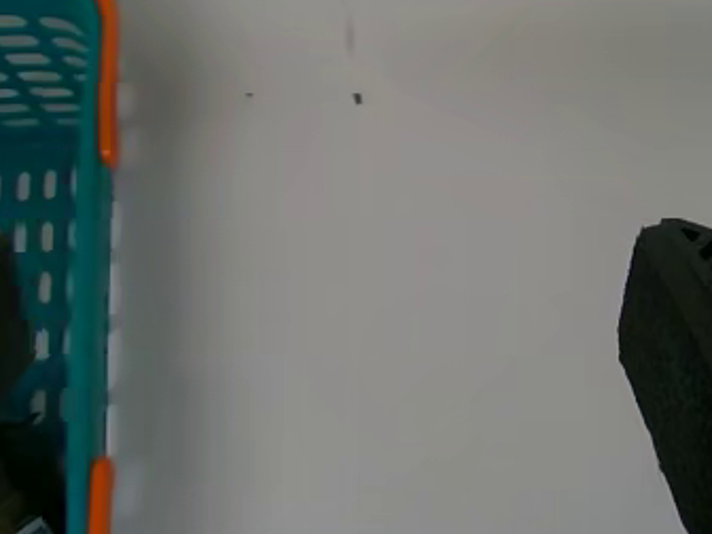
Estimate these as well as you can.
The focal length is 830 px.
point <357, 513> to the basket seen at <87, 291> dist - 15.5 cm
viewer distance to the basket seen at <87, 291> - 35.4 cm
dist point <244, 191> to point <68, 257> - 19.7 cm
point <357, 513> depth value - 38.7 cm
